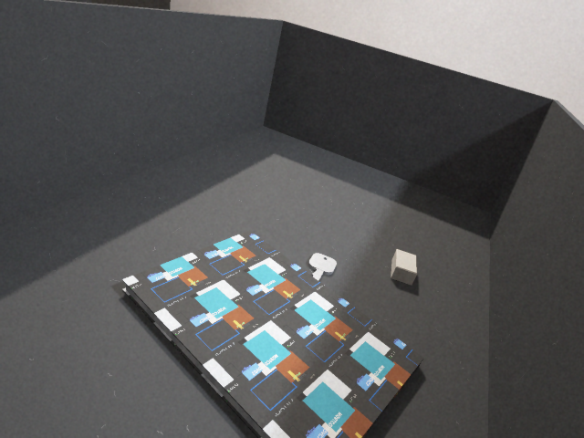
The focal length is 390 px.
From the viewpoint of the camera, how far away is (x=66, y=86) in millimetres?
318

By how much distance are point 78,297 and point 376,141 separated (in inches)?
18.40

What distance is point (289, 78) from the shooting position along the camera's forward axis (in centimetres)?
62.4

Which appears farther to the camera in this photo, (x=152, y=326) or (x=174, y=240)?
(x=174, y=240)

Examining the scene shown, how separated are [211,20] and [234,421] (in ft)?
1.352

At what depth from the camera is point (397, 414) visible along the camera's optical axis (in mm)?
249

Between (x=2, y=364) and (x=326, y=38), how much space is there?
543mm

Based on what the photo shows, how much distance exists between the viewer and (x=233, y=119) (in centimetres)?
57.7

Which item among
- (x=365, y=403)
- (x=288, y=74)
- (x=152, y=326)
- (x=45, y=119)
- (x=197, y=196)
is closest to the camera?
(x=365, y=403)

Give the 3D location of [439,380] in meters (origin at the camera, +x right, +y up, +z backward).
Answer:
(0.106, -0.116, -0.281)

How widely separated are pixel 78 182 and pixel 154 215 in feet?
0.250

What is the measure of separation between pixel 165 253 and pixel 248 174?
19.4 cm

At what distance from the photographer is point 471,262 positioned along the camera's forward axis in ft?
1.430

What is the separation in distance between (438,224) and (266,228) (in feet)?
0.768

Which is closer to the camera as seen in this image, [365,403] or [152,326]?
[365,403]

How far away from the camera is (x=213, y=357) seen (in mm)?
243

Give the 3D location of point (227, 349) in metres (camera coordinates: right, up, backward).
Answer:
(-0.041, -0.084, -0.250)

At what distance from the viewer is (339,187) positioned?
1.734ft

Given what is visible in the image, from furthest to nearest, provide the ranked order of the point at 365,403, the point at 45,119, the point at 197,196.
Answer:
the point at 197,196, the point at 45,119, the point at 365,403

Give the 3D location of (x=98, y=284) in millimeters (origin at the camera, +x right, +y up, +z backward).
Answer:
(-142, -48, -286)

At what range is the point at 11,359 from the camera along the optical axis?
0.223 metres

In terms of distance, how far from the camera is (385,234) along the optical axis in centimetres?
44.7

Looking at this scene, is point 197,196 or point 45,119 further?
point 197,196
